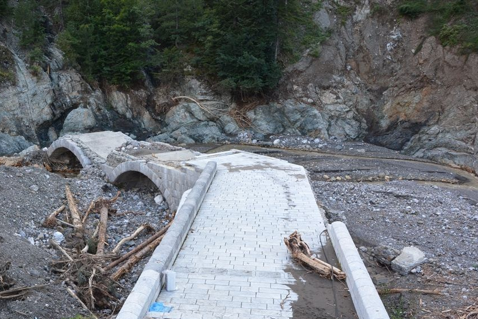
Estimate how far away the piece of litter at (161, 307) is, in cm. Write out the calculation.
Edge pixels: (149, 306), (171, 308)
Physical size ≈ 33.5 cm
Apparent size = √((171 - 149)² + (308 - 306)²) = 22 px
Focal length ≈ 500 px
Depth = focal length × physical size / apparent size = 500 × 33.5 / 22 = 761.4 cm
